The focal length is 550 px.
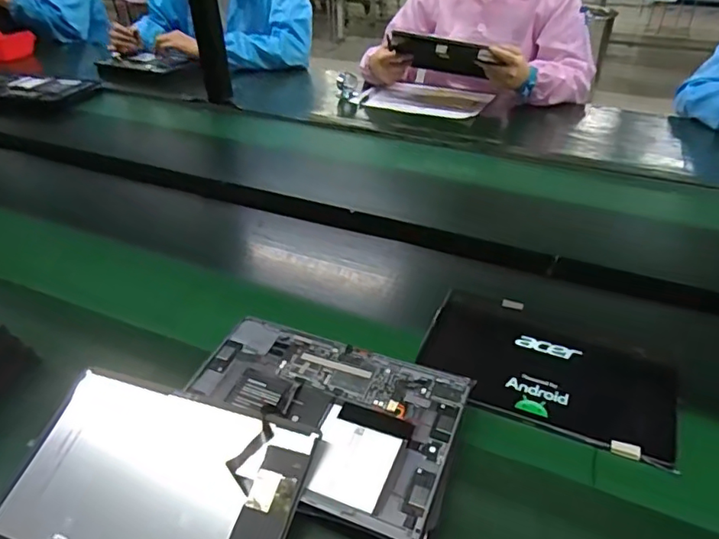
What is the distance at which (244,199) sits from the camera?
53.60 inches

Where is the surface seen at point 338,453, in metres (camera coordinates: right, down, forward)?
(-0.018, 0.159, 0.475)

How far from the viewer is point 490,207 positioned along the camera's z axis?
1.43 metres

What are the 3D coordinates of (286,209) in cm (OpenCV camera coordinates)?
(-18.1, -14.8, 136.1)

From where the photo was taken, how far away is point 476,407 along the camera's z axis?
53.2cm

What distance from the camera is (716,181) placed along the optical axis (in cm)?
115.4

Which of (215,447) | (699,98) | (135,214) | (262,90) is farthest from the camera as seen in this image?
(262,90)

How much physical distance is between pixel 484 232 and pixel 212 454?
1.14m

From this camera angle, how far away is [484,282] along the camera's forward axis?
71.6cm

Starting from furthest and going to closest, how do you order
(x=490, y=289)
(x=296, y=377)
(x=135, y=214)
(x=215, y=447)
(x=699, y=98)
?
(x=135, y=214) > (x=699, y=98) > (x=490, y=289) > (x=296, y=377) > (x=215, y=447)

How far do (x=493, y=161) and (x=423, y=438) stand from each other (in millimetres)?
1009

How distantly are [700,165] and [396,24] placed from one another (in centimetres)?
80.6

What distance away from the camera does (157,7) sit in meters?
1.67

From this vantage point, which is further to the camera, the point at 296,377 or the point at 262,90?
the point at 262,90

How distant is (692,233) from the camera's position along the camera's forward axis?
4.251 ft

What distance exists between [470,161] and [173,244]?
0.77 metres

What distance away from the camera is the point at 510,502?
45.0 centimetres

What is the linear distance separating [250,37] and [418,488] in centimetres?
132.1

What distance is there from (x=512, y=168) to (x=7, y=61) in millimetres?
1346

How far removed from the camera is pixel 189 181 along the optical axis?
1.33m

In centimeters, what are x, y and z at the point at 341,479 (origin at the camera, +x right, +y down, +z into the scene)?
(-1.5, 17.5, 45.8)
